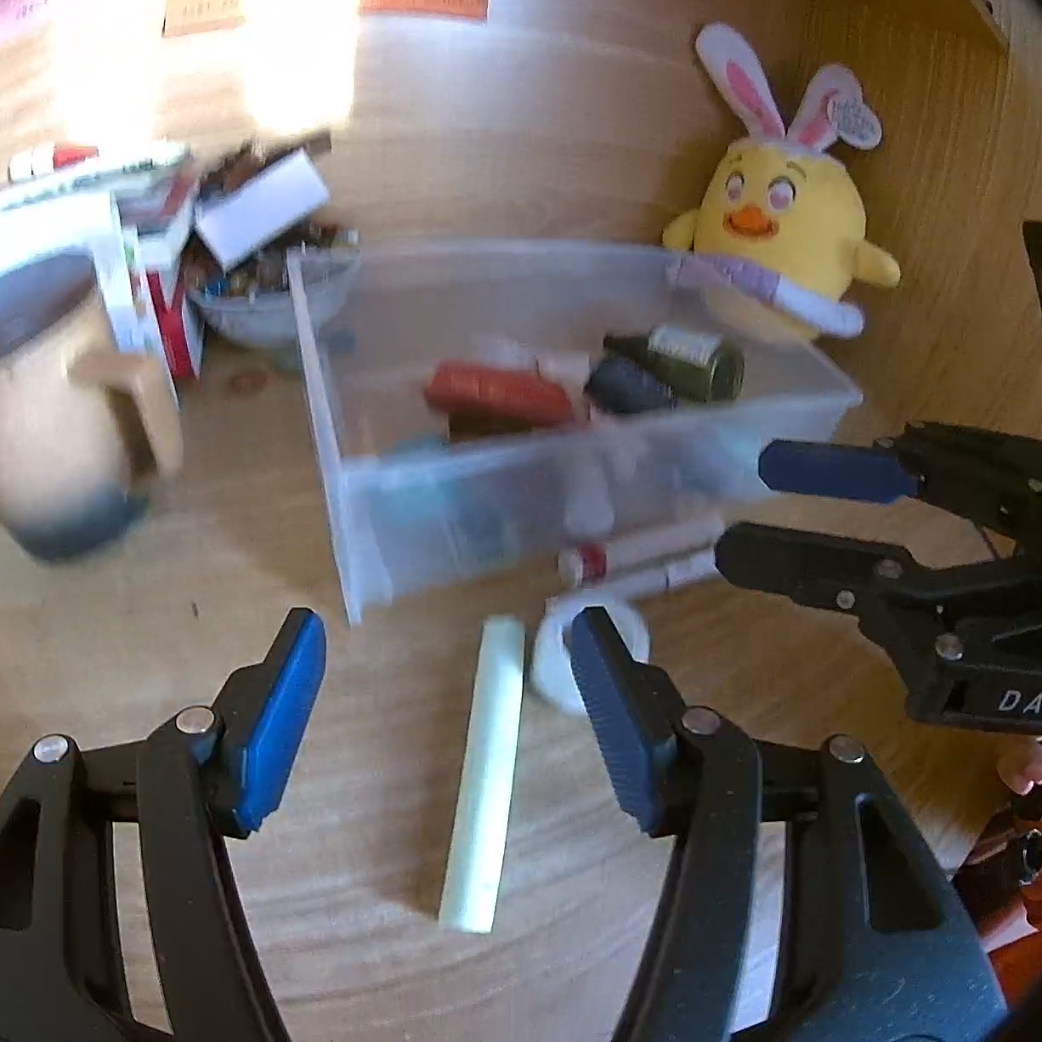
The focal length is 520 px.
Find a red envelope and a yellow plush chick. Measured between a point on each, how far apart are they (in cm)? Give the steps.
Red envelope: pixel (500, 391), depth ≈ 19.6 cm
Yellow plush chick: pixel (780, 225), depth ≈ 28.7 cm
Difference in the image plane ≈ 26.6 cm
Depth difference = 28.7 - 19.6 = 9.1 cm
Total distance = sqrt(difference in the image plane^2 + depth difference^2) = sqrt(26.6^2 + 9.1^2) = 28.1 cm
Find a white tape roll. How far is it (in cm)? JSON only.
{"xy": [555, 651], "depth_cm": 17.2}
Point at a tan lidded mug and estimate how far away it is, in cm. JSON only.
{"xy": [32, 412], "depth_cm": 13.7}
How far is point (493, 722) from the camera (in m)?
0.152
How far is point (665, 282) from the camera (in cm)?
31.0
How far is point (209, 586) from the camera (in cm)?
19.2
